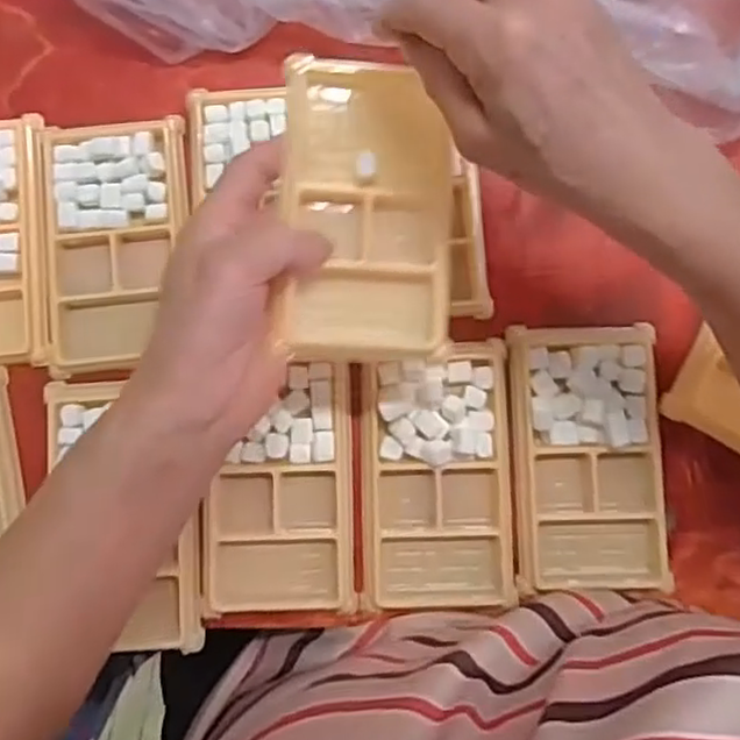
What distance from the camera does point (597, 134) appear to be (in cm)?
26.4

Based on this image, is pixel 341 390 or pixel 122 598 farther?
pixel 341 390

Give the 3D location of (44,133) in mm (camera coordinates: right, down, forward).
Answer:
(-183, -134, 409)

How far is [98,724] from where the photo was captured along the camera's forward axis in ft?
2.831

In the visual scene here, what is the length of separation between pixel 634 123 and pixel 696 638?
0.183 m

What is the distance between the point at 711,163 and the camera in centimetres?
28.0

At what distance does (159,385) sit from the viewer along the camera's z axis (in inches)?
11.75

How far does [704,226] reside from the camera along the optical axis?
0.278 meters

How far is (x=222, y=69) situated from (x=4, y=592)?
0.280m

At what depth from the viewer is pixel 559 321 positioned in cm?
43.3

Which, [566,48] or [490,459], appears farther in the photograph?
[490,459]

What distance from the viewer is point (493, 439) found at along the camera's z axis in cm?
42.3

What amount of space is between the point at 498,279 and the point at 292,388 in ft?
0.420

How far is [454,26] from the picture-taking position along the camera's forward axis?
0.255m

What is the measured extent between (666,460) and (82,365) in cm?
32.1

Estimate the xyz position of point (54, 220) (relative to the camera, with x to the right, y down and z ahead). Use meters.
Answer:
(-0.174, -0.084, 0.410)

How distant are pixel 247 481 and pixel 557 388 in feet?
0.566

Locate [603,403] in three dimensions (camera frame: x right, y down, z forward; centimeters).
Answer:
(12.4, 1.4, 41.7)

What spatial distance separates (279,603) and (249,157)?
23.1 cm

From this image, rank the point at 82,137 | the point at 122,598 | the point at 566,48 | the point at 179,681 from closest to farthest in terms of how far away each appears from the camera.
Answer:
the point at 566,48, the point at 122,598, the point at 82,137, the point at 179,681

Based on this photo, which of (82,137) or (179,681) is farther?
(179,681)

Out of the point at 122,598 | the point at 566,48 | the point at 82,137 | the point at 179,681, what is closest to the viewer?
the point at 566,48

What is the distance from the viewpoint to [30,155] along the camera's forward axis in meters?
0.407
